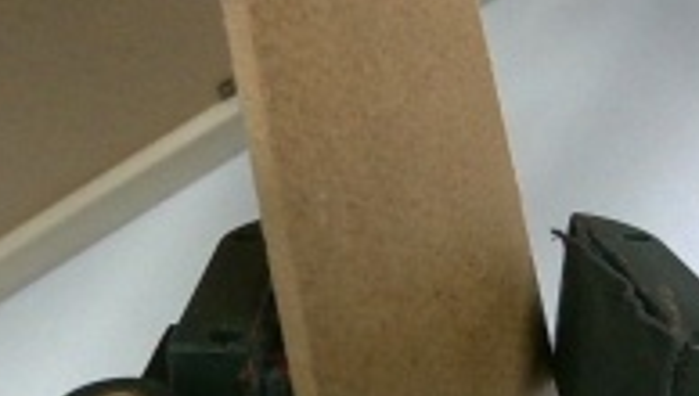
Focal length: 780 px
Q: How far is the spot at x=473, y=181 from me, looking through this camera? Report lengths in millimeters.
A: 92 millimeters.
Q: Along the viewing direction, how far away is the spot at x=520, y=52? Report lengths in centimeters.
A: 20.0 centimeters.
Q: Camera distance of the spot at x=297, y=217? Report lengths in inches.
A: 2.6 inches.
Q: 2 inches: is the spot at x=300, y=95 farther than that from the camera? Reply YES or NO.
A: YES.
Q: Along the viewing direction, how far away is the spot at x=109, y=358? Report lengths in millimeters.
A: 181 millimeters.
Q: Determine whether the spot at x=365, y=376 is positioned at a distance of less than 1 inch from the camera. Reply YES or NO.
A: NO.
